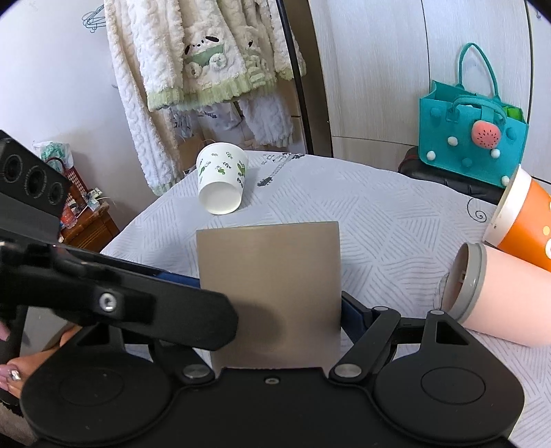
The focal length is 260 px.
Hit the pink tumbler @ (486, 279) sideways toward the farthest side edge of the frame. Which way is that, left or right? left
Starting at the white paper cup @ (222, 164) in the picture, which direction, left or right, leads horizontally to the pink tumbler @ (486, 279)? right
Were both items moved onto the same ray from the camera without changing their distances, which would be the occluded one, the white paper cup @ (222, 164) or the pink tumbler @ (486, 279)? the white paper cup
